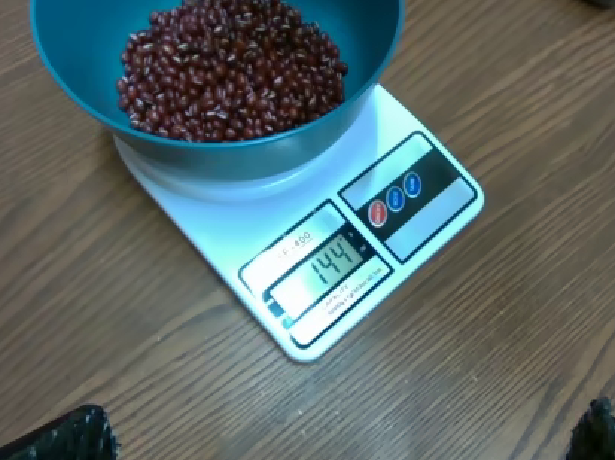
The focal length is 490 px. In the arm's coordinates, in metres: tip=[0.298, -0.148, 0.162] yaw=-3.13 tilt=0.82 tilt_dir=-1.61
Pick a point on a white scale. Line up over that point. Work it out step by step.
White scale: at (313, 237)
Spot straight below the gripper: (329, 443)
Offset right in the picture ≈ -0.012 m
Offset up in the picture ≈ 0.107 m
Picture right, in the arm's axes = (cos(yaw), sin(yaw)) = (cos(-3.13), sin(-3.13)) = (-1.000, -0.012)
Picture up, in the arm's axes = (-sin(yaw), cos(yaw)) = (0.012, -1.000)
Move = offset right × picture right + offset up × picture up = -0.012 × (-1.000, -0.012) + 0.107 × (0.012, -1.000) = (0.013, -0.107) m
Goal = tip + move = (0.298, -0.148) + (0.013, -0.107) = (0.311, -0.255) m
Distance to move = √(0.013² + (-0.107)²) = 0.108 m
Lined up already (within 0.02 m)? 0.108 ≥ 0.02, so no
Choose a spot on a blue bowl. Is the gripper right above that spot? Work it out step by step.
Blue bowl: at (85, 24)
Spot straight below the gripper: (329, 443)
Offset right in the picture ≈ -0.130 m
Offset up in the picture ≈ 0.197 m
Picture right, in the arm's axes = (cos(yaw), sin(yaw)) = (cos(-3.13), sin(-3.13)) = (-1.000, -0.012)
Picture up, in the arm's axes = (-sin(yaw), cos(yaw)) = (0.012, -1.000)
Move = offset right × picture right + offset up × picture up = -0.130 × (-1.000, -0.012) + 0.197 × (0.012, -1.000) = (0.132, -0.195) m
Goal = tip + move = (0.298, -0.148) + (0.132, -0.195) = (0.430, -0.343) m
Distance to move = √(0.132² + (-0.195)²) = 0.235 m
Lined up (within 0.02 m)? 0.235 ≥ 0.02, so no
